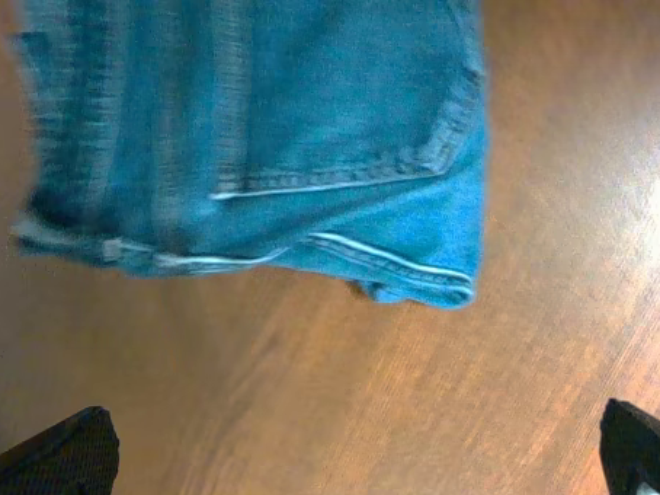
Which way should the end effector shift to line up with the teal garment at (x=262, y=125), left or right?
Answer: left
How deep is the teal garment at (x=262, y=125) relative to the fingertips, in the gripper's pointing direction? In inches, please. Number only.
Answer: 8.0
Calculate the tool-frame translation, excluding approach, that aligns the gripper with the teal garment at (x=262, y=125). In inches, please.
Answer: left 1.8 and up 1.2
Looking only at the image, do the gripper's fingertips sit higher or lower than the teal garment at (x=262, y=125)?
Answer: lower
